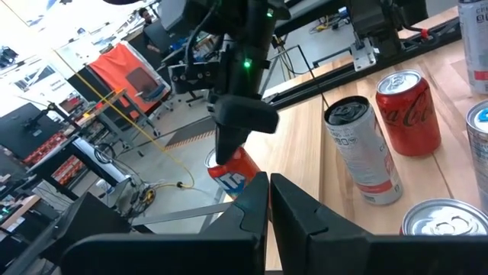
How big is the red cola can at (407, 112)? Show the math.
Real size ≈ 12.9 cm
Endpoints: (397, 71), (418, 155)
Size in the image = √((418 - 397)² + (155 - 71)²) = 87 px
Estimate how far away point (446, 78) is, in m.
0.47
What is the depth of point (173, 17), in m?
0.24
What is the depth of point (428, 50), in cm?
55.5
